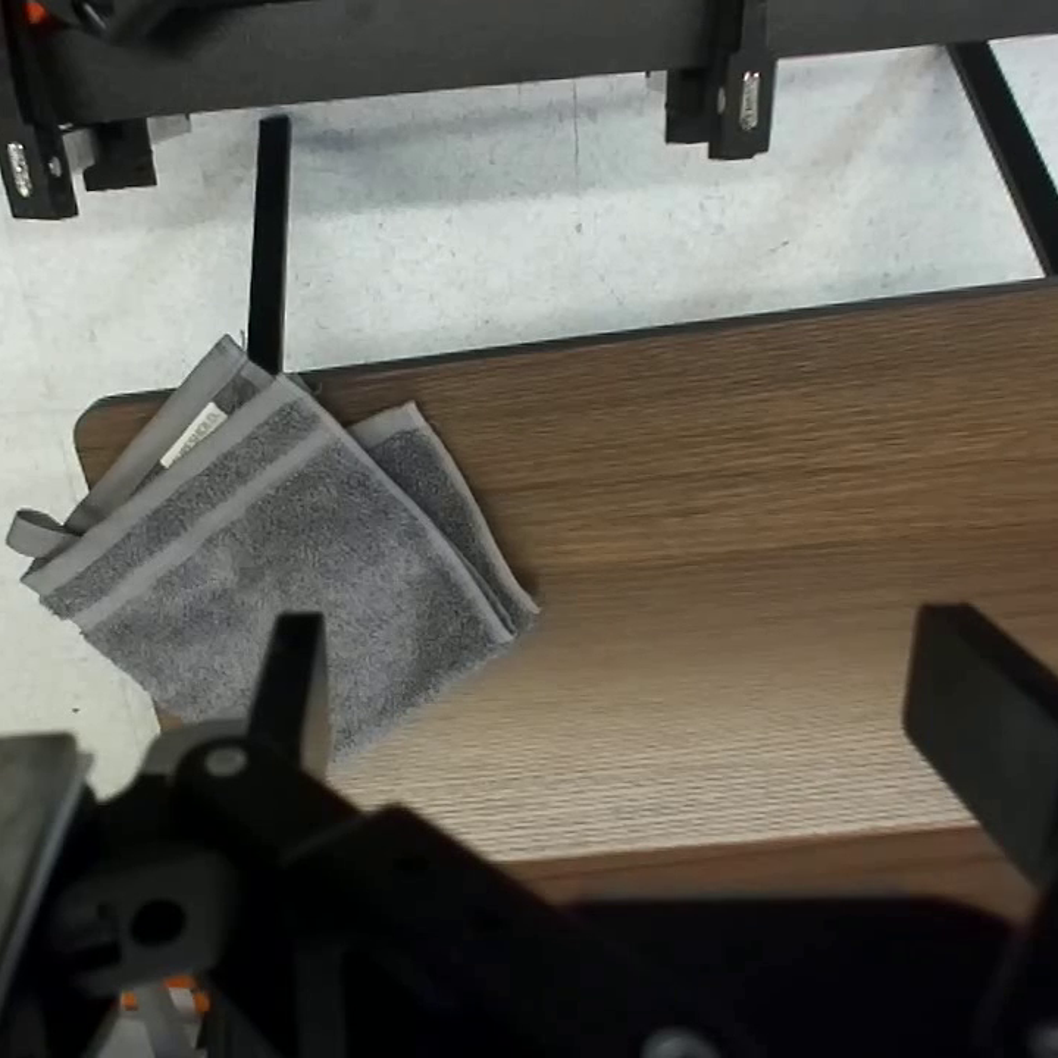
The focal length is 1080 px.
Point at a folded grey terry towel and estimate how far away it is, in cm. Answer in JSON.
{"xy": [301, 567], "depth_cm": 48.7}
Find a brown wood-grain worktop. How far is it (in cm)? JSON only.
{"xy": [792, 544], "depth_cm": 49.1}
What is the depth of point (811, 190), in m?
1.09
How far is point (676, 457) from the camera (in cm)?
47.5
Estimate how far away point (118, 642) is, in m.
0.52
